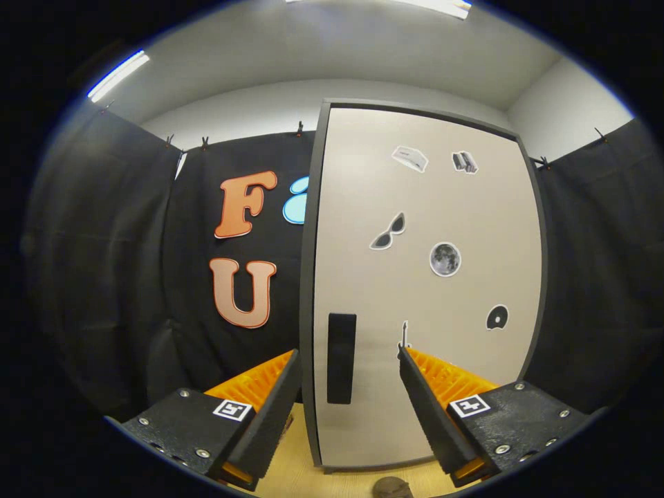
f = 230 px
Give an estimate of the distance between the spot at (221, 228) and the shoe cabinet door located at (424, 290). (Unit: cm) Leave out the unit.
Answer: 79.9
dist the spot at (231, 117) to the spot at (365, 272)? (Unit: cm) Leave out the unit.
Answer: 132.8
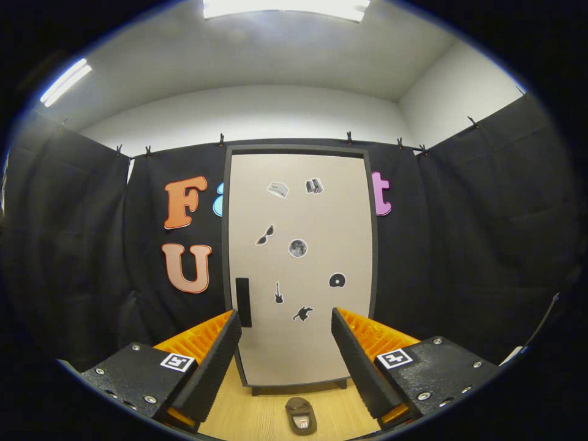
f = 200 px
Give an estimate of the distance between the shoe cabinet located at (299, 270) and the dark vertical handle located at (242, 301). (Unit: cm) Leave out the unit.
Answer: 14.8
dist the spot at (407, 229) to the spot at (382, 124)? (Unit: cm) Leave out the unit.
Answer: 114.8
